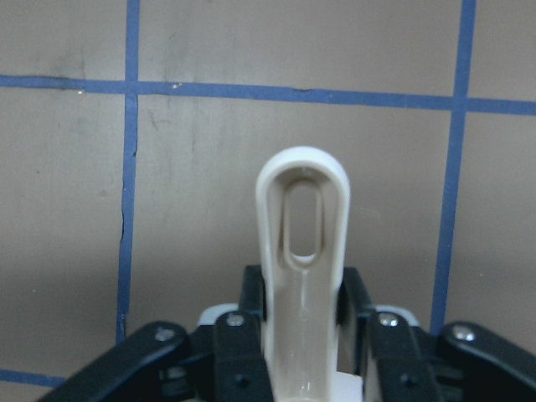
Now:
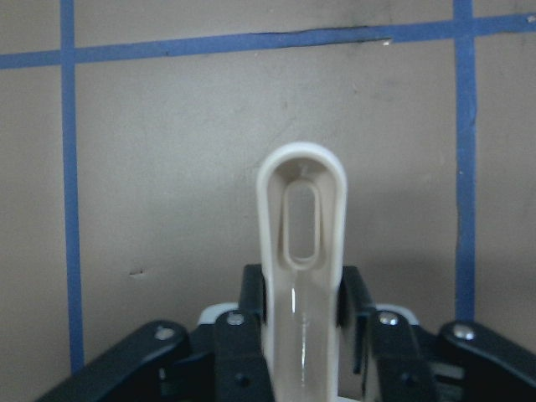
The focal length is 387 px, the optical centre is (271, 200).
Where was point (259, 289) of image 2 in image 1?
on the gripper
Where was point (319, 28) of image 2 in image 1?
[36, 75]
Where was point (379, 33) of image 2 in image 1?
[76, 84]
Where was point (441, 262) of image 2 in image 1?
[108, 251]
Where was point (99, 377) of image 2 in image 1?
on the gripper
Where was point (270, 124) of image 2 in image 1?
out of view
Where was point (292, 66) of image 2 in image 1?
[16, 102]
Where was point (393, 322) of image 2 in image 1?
on the gripper
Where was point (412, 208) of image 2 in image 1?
[91, 213]
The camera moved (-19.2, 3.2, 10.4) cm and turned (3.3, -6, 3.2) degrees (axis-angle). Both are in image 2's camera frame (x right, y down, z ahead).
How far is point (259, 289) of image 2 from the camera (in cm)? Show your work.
Same point in image 1: it moves with the camera, so can't triangulate
Depth ≈ 13.2 cm
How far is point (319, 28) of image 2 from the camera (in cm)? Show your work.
Same point in image 1: (36, 75)
Lens distortion: small
Corrected for the turn = (36, 75) rotated by (-3.3, 6, -3.2) degrees = (86, 117)
Parallax in x = 86 - 319 = -233 px
Pixels from centre = 86 - 271 = -185 px
Depth = (focal length · move right - pixels from centre · move ahead) / parallax = (387 · (-19.2) - (-185) · 10.4) / (-233) = (-7430.4 - (-1924)) / (-233) = -5506.4 / (-233) = 23.6 cm
